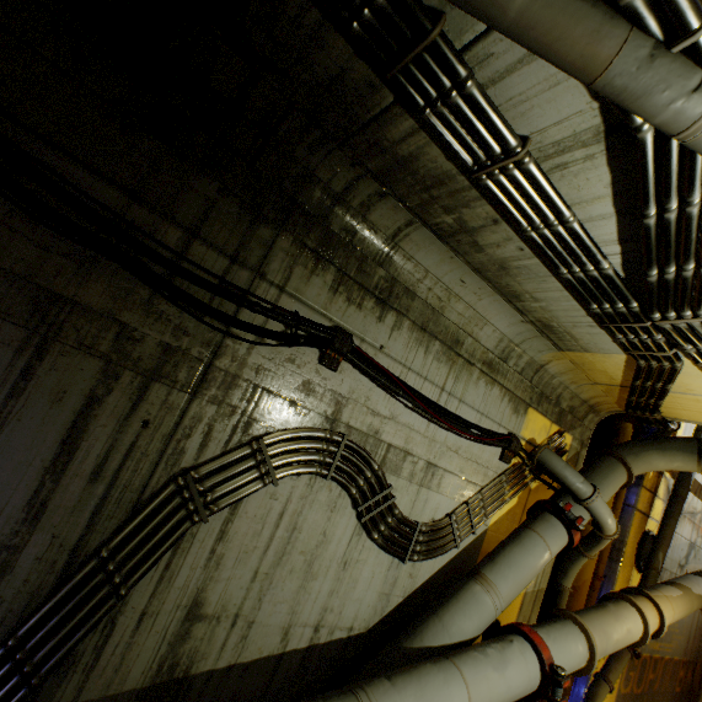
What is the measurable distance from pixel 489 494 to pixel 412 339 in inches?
93.6

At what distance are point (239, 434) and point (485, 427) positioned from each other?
312 cm

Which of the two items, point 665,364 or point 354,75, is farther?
point 665,364

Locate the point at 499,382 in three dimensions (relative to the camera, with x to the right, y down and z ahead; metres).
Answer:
(1.96, 0.42, 5.06)

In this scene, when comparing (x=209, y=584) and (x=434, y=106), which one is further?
(x=209, y=584)

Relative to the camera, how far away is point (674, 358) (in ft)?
12.4

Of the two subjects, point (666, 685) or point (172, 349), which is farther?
point (666, 685)

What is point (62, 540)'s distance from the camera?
2732 millimetres

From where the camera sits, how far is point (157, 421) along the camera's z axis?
3.00 meters

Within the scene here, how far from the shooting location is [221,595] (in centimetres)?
331

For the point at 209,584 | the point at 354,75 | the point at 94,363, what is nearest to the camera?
the point at 354,75

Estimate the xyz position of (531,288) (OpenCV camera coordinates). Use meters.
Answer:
(1.84, -0.63, 3.92)

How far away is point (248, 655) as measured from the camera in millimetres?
3459

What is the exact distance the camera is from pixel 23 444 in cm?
261

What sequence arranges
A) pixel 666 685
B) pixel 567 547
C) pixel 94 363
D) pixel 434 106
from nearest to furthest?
pixel 434 106, pixel 94 363, pixel 567 547, pixel 666 685

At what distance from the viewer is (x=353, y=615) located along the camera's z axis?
4024 millimetres

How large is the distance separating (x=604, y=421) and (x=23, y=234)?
782 centimetres

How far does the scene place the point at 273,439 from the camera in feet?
11.1

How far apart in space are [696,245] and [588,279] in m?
0.87

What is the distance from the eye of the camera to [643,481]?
7535mm

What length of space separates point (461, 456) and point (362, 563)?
1692 millimetres

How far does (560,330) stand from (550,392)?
1.52m

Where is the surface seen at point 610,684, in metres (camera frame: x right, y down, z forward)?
(4.37, 5.61, 6.35)
